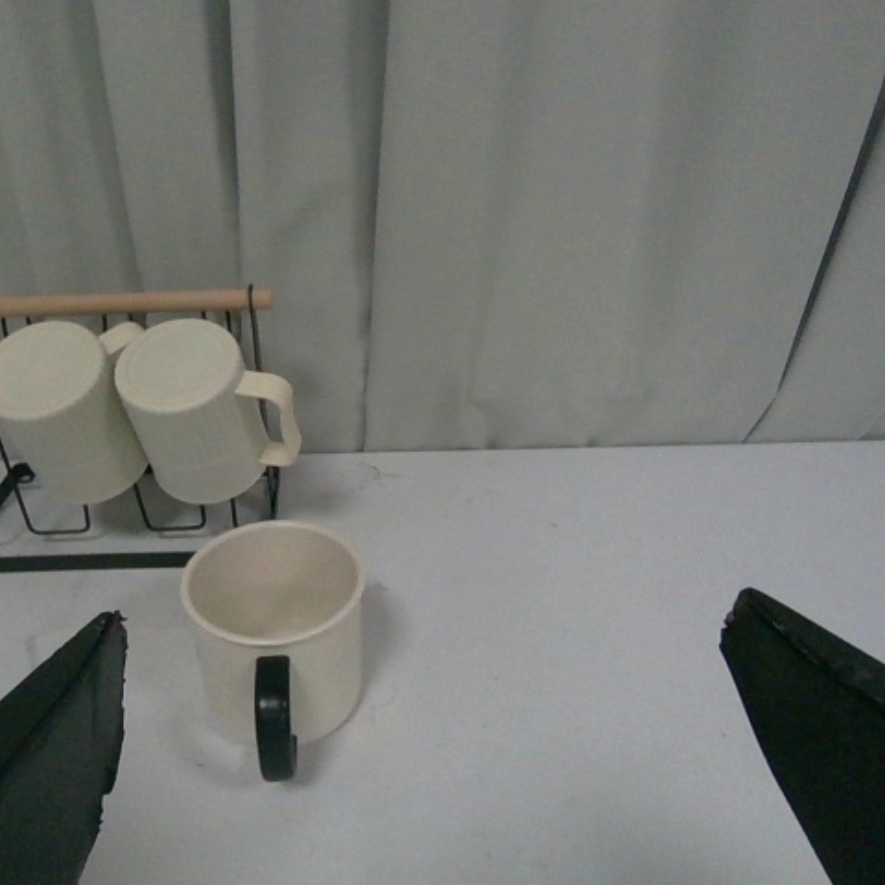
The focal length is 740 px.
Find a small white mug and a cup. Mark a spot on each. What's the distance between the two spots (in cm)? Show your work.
Small white mug: at (190, 395), depth ≈ 41.1 cm
Cup: at (271, 590), depth ≈ 43.2 cm
Difference in the image plane ≈ 12.1 cm
Depth difference = 43.2 - 41.1 = 2.1 cm
Straight-line distance = √(difference in the image plane² + depth difference²) = √(12.1² + 2.1²) = 12.3 cm
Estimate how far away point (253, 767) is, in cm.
37.3
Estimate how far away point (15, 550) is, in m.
0.526
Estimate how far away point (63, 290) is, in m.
0.526
